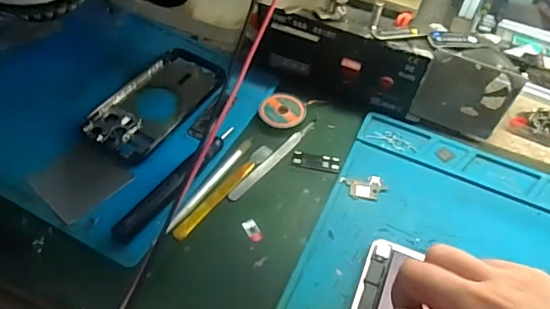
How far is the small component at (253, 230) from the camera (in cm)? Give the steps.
Edges: (246, 220), (259, 241)
Actual size across the line of sight ~ 2.0 cm
Apparent size = sqrt((259 - 246)**2 + (241 - 220)**2) = 25 px
Focal length ~ 480 px
Distance from the camera = focal length * actual size / apparent size = 480 * 2.0 / 25 = 38.4 cm
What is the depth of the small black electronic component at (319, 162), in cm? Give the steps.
Edges: (291, 158), (340, 166)
Actual size across the line of sight ~ 4.6 cm
Apparent size = sqrt((340 - 291)**2 + (166 - 158)**2) = 50 px
Distance from the camera = focal length * actual size / apparent size = 480 * 4.6 / 50 = 44.2 cm
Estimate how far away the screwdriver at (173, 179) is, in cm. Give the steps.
Edges: (115, 240), (233, 129)
Actual size across the line of sight ~ 13.8 cm
Apparent size = sqrt((233 - 115)**2 + (240 - 129)**2) = 162 px
Distance from the camera = focal length * actual size / apparent size = 480 * 13.8 / 162 = 40.9 cm
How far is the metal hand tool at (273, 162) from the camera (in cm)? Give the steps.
Edges: (229, 199), (315, 121)
Actual size across the line of sight ~ 10.7 cm
Apparent size = sqrt((315 - 229)**2 + (199 - 121)**2) = 116 px
Distance from the camera = focal length * actual size / apparent size = 480 * 10.7 / 116 = 44.3 cm
